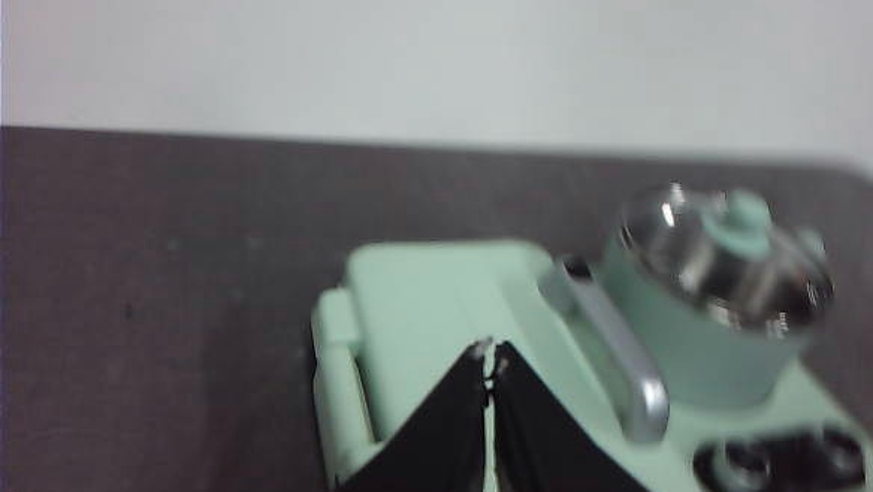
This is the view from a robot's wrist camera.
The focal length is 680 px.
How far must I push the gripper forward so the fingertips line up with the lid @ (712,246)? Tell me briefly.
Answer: 33.7 cm.
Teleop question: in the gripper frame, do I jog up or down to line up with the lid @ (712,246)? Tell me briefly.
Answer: It's down in the gripper's frame.
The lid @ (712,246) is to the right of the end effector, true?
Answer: Yes.
